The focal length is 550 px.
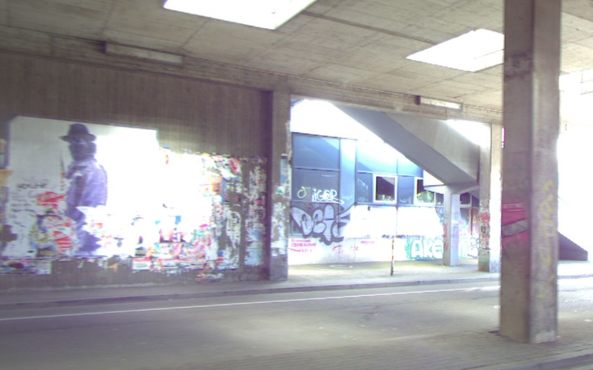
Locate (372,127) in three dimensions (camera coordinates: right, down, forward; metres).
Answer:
(2.37, -1.70, 16.92)

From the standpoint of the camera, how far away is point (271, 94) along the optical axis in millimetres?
13682

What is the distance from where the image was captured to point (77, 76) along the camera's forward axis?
1218cm

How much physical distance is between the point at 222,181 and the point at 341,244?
636 cm

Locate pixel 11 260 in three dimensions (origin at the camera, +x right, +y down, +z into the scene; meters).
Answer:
(-5.45, 1.42, 11.51)

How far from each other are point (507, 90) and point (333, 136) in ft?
40.1

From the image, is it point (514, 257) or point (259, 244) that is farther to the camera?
point (259, 244)

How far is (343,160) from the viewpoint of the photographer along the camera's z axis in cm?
1853

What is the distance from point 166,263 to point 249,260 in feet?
6.18

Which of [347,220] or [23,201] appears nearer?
[23,201]

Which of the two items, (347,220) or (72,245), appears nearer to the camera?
(72,245)

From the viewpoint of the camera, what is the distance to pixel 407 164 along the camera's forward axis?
771 inches

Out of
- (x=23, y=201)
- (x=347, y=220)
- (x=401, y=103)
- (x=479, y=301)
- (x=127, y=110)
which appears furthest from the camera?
(x=347, y=220)

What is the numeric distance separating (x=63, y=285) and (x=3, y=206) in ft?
6.00

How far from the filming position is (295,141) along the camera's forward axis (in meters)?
17.9

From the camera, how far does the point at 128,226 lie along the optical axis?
12.4 m

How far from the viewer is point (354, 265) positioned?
56.4 feet

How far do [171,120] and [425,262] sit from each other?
31.4 feet

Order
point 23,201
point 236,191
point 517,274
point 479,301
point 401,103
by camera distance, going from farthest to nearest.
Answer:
point 401,103, point 236,191, point 23,201, point 479,301, point 517,274

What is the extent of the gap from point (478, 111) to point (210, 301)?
10183 millimetres

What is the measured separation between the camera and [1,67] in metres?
11.7

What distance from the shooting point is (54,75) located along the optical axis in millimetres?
11969

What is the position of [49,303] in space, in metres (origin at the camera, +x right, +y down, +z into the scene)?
(-4.39, 2.07, 10.55)
